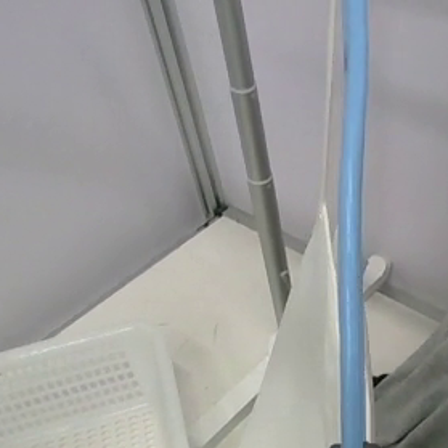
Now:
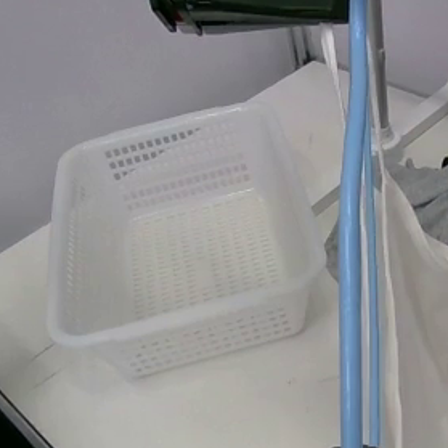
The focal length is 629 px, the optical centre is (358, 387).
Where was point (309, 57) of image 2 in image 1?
[220, 205]
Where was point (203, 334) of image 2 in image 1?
out of view
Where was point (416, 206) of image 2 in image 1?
out of view
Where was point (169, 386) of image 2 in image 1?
out of view
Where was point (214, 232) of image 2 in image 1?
out of view
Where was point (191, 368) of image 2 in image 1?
out of view
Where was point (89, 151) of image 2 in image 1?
out of view
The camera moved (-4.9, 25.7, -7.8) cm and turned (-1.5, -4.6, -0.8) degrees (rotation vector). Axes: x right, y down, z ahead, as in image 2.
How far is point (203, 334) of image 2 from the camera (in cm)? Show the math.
Match in image 1: out of view, so can't triangulate
Estimated depth ≈ 60.7 cm
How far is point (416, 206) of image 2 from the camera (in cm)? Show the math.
Match in image 1: out of view, so can't triangulate
Estimated depth ≈ 68.1 cm
